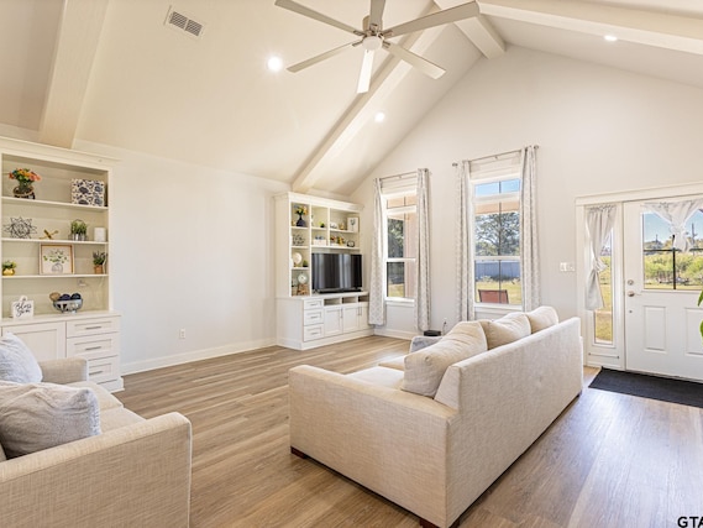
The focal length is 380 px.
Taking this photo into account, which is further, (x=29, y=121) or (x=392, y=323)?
(x=392, y=323)

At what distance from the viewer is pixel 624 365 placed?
4.66 m

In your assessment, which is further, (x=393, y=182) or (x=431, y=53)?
(x=393, y=182)

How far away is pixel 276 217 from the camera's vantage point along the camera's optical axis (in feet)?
20.3

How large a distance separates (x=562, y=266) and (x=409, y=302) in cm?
244

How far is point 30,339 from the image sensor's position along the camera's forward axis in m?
3.40

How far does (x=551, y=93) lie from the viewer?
511 cm

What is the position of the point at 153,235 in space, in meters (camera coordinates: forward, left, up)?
(4.75, 2.53, 0.36)

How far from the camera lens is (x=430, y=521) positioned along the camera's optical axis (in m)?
1.84

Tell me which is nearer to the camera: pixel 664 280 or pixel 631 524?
pixel 631 524

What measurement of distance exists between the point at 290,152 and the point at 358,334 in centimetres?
329

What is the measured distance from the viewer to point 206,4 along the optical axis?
3376 mm

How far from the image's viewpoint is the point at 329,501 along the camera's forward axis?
2070mm

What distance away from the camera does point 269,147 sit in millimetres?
5455

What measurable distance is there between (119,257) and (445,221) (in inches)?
183

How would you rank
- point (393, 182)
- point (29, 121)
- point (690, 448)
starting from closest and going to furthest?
point (690, 448)
point (29, 121)
point (393, 182)

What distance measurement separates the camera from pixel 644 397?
3729mm

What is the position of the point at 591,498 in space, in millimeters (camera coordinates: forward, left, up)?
(2114, -1322, -1297)

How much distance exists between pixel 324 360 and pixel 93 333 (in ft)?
8.78

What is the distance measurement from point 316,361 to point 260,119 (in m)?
3.28

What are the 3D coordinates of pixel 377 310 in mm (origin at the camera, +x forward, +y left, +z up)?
(6789, -459, -843)

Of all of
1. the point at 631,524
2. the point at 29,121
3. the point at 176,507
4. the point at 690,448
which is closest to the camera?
the point at 176,507

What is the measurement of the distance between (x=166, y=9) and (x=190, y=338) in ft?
12.4
